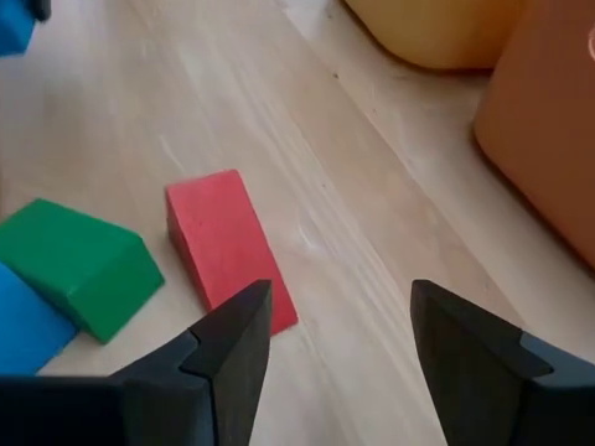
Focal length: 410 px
In gripper coordinates, how is the red block at pixel (217, 233) offset from the fingertips?
a) left by 4 cm, then up by 0 cm, then forward by 4 cm
b) right by 4 cm, then up by 0 cm, then forward by 4 cm
a)
The green block at pixel (82, 259) right of the gripper?
a) Yes
b) No
b)
Give the along-axis distance from the fingertip plane to the green block at pixel (82, 259). In cm, please. Roughly is fine.
2 cm.
